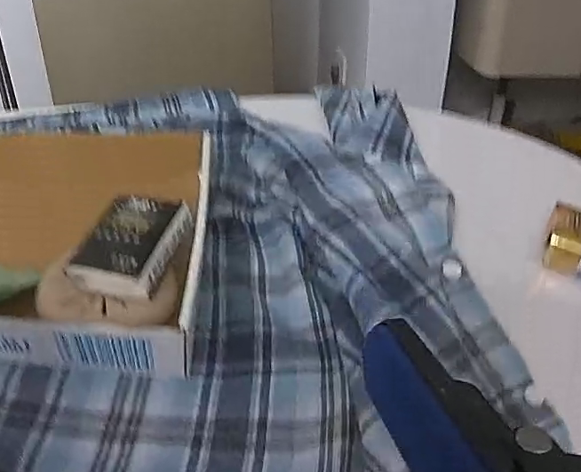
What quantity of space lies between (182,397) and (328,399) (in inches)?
2.86

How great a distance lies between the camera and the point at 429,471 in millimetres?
85

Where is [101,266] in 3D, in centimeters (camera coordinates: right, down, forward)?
(-9.9, 1.7, 27.7)

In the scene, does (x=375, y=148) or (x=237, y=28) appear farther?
(x=237, y=28)

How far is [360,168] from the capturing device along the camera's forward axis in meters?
0.368

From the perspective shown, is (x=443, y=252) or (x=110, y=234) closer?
(x=110, y=234)

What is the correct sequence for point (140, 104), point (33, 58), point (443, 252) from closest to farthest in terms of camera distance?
point (443, 252) < point (140, 104) < point (33, 58)

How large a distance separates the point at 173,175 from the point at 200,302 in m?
0.126

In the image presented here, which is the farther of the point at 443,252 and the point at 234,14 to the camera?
the point at 234,14

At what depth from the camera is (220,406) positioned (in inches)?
10.30

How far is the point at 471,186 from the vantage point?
42.6cm

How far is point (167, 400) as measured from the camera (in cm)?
26.1

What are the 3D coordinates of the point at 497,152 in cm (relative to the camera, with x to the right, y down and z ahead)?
(19.2, -6.8, 46.9)

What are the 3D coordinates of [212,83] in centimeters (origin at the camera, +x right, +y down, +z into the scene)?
(-17.1, -34.6, 119.9)

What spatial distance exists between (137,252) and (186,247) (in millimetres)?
55

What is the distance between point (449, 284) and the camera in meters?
0.323

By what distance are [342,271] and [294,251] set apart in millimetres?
54

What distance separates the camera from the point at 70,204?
1.227 ft

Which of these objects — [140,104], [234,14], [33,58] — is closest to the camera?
[140,104]

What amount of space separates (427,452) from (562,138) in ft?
7.426

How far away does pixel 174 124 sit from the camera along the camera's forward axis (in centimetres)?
45.3

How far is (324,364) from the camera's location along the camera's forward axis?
0.287 meters

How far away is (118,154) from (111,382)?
0.187 m
